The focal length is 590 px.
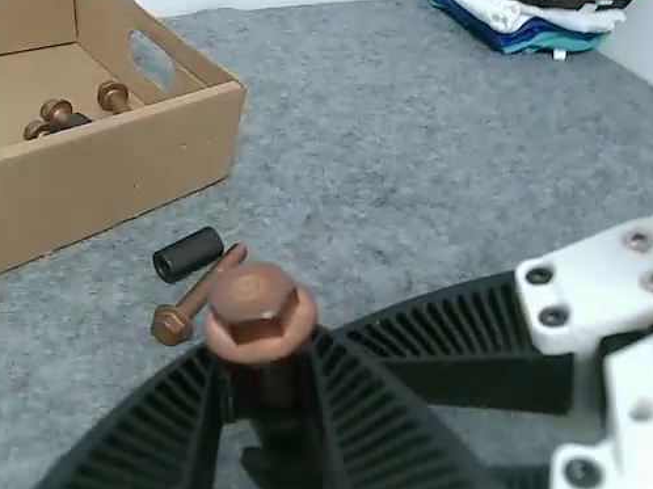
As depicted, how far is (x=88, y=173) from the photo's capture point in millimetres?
284

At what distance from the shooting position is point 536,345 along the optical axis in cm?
12.2

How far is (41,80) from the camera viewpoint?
39.4cm

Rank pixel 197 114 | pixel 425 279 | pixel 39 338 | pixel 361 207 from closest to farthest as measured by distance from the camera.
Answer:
pixel 39 338 < pixel 197 114 < pixel 425 279 < pixel 361 207

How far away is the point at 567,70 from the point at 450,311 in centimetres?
57.5

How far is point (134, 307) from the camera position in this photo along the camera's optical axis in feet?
0.943

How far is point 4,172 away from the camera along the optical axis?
247 millimetres

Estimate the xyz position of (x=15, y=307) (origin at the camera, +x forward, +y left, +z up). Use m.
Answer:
(0.272, 0.146, -0.029)

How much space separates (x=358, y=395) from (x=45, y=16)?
41.1 centimetres

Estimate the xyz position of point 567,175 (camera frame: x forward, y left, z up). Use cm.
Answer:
(47.5, -18.8, 5.5)

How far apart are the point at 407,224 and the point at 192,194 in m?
0.137

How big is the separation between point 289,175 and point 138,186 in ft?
0.354

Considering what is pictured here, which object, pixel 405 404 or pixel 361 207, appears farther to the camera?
pixel 361 207

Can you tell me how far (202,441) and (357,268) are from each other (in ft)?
0.830

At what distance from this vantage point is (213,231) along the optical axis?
31.4 cm

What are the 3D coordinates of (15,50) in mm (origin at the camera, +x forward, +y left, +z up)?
(406, 218, 136)

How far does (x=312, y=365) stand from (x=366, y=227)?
10.51 inches

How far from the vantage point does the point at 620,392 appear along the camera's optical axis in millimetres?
102

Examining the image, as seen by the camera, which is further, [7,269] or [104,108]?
[104,108]

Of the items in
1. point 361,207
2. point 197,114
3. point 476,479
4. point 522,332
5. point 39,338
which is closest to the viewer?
point 476,479

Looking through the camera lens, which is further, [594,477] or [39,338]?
[39,338]

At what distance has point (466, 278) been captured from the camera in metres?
0.360

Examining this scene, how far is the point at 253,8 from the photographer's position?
56.7cm
